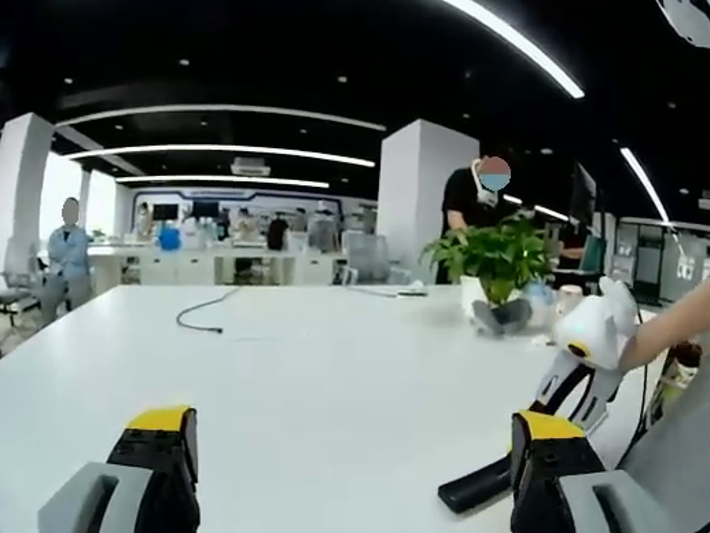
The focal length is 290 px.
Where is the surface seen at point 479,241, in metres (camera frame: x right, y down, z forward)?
(0.362, -0.074, 0.787)

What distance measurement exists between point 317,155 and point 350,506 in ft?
16.76

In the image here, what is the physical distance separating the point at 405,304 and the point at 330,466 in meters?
0.77

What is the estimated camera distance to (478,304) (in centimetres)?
69.5

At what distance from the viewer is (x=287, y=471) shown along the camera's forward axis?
0.22 metres

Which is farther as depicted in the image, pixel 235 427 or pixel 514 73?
pixel 514 73

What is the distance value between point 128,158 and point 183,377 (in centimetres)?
592.0

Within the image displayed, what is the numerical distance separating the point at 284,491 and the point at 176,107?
4.21 m

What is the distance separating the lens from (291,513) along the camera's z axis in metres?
0.17

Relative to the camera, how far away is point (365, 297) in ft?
3.38

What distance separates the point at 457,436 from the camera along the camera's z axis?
0.924ft

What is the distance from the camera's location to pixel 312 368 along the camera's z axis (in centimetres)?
45.0

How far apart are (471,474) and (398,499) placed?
72 millimetres

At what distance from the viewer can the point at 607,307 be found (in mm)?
184

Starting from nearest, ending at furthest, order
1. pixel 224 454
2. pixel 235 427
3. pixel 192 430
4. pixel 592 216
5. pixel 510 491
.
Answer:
pixel 192 430 → pixel 510 491 → pixel 224 454 → pixel 235 427 → pixel 592 216

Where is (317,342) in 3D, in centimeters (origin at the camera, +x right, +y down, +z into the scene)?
(-7.5, 15.3, 56.7)

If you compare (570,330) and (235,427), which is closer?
(570,330)

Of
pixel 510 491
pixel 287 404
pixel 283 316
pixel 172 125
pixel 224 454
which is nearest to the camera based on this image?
pixel 510 491

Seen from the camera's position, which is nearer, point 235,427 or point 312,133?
point 235,427

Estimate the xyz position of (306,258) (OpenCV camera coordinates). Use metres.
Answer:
(-0.482, -0.075, 2.896)

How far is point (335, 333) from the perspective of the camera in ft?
2.09

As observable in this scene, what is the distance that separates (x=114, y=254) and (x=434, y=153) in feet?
12.21

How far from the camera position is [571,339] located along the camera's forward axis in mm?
205
